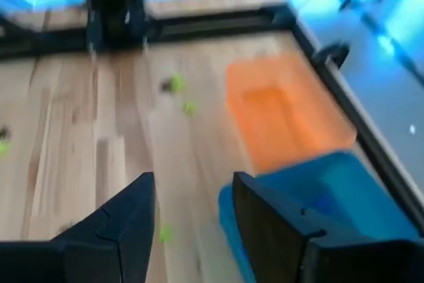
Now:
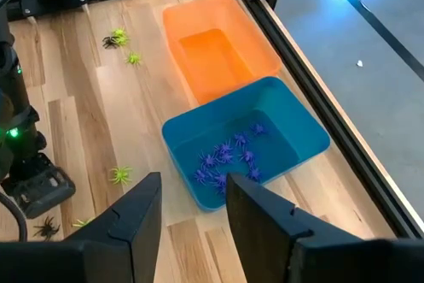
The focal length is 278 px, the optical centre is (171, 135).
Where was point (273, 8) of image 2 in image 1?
[339, 69]
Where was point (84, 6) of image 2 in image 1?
[144, 46]
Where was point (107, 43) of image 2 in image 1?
[163, 87]
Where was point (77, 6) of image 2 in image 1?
[137, 45]
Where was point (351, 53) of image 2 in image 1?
[403, 118]
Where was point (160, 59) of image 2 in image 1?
[216, 111]
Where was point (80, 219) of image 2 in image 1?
hidden
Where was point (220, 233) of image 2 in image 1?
out of view
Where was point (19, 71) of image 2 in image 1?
moved
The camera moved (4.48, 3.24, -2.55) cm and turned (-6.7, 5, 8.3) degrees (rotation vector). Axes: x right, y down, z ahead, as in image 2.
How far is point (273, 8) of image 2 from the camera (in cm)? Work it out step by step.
Match in image 1: (339, 69)
Lens distortion: small
Corrected for the turn = (339, 69) rotated by (6.7, -5, -8.3) degrees = (300, 15)
Shift in x = 300 - 273 = 27 px
Pixels from centre = 300 - 171 = 129 px
Depth = (focal length × move right - pixels from centre × move ahead) / shift = (278 × 4.48 - 129 × (-2.55)) / 27 = (1245.44 - (-328.95)) / 27 = 1574.39 / 27 = 58.3 cm
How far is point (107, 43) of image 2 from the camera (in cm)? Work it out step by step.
Match in image 1: (163, 87)
Lens distortion: small
Corrected for the turn = (163, 87) rotated by (6.7, -5, -8.3) degrees = (129, 56)
Shift in x = 129 - 107 = 22 px
Pixels from centre = 129 - 171 = -42 px
Depth = (focal length × move right - pixels from centre × move ahead) / shift = (278 × 4.48 - (-42) × (-2.55)) / 22 = (1245.44 - 107.1) / 22 = 1138.34 / 22 = 51.7 cm
